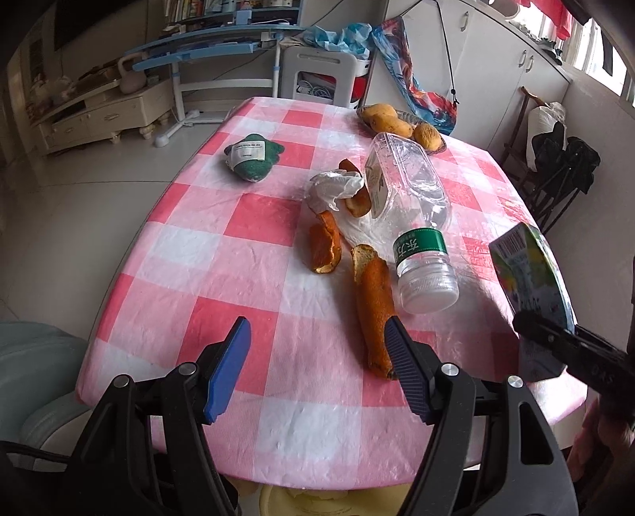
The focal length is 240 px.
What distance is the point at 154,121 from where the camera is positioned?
100.1 cm

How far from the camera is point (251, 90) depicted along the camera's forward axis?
1142 mm

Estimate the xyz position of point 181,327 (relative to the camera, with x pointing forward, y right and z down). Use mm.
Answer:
(132, -84, 44)

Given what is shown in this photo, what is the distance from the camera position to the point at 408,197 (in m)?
0.156

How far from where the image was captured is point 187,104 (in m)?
1.193

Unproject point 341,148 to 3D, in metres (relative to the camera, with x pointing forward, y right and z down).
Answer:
(0.285, 0.032, -0.138)

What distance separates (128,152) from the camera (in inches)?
37.84

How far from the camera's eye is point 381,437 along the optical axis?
109 mm

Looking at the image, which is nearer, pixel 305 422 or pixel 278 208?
pixel 305 422

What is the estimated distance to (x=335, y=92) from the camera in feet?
3.010

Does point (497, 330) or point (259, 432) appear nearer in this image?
point (259, 432)

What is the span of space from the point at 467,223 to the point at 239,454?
29.1 centimetres

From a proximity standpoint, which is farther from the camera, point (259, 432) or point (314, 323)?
point (314, 323)

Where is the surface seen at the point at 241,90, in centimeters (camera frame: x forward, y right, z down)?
(114.4, -43.6, -98.4)

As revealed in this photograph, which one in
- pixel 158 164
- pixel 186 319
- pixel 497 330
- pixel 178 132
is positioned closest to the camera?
pixel 186 319

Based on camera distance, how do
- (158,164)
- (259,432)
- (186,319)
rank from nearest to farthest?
(259,432) < (186,319) < (158,164)

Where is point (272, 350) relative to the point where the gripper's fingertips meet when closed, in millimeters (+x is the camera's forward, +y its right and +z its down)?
(5, -25, 19)

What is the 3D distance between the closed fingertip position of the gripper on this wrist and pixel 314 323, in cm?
2.0

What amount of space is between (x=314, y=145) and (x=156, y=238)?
8.16 inches

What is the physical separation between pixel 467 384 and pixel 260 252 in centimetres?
15.3

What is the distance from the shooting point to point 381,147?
0.192 metres

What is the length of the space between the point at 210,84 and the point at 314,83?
56.7cm

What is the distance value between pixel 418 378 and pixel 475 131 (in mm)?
1463

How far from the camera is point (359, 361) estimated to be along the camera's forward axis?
0.138 metres

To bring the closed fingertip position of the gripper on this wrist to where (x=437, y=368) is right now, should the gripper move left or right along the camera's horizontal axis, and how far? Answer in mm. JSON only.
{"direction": "right", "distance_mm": 43}

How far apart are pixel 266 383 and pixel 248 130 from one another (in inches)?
11.57

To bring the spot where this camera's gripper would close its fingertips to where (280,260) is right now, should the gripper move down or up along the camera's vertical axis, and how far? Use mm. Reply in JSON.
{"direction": "up", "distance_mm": 33}
